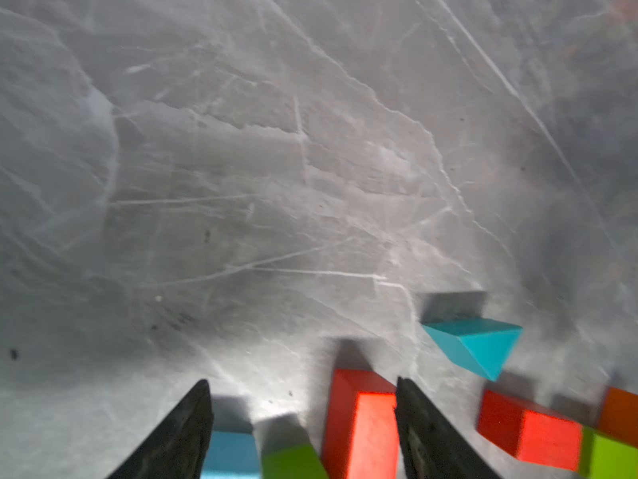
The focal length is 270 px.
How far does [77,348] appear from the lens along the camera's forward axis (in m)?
0.12

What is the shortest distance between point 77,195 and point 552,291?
33.1 cm

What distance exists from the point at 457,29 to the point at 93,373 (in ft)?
1.02

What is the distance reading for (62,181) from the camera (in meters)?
0.12

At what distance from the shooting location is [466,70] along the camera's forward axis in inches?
8.31

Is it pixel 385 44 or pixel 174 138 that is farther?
pixel 385 44

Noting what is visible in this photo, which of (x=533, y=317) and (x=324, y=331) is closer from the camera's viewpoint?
(x=324, y=331)

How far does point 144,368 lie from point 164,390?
0.01 m

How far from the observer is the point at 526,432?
17.1 centimetres

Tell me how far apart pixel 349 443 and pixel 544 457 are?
143mm

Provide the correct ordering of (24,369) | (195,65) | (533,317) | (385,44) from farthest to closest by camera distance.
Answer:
1. (533,317)
2. (385,44)
3. (195,65)
4. (24,369)

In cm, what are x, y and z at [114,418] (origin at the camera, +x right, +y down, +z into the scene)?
(-9.4, 7.7, 12.0)

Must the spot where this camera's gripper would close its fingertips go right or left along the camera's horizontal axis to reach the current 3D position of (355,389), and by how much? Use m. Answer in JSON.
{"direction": "right", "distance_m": 0.020}

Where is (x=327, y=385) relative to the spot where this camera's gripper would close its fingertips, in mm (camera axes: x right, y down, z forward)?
(7, 29, 61)

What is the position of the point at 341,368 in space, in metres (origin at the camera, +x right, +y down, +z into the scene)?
(0.013, 0.072, 0.160)

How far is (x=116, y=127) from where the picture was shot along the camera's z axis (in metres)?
0.13

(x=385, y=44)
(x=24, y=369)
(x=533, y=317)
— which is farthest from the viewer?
(x=533, y=317)

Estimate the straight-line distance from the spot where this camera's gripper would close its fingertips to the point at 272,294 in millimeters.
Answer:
62

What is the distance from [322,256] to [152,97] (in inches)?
4.66

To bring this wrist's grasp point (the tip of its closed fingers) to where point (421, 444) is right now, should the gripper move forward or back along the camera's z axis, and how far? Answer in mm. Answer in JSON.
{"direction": "back", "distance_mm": 19}

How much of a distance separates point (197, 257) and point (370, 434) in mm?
118

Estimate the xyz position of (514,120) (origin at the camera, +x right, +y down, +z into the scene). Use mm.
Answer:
(162, -93, 226)

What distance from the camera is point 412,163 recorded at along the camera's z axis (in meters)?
0.19

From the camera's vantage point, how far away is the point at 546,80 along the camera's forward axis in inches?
9.61

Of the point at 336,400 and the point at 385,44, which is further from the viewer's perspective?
the point at 385,44

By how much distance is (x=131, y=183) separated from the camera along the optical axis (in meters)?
0.13

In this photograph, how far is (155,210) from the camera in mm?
131
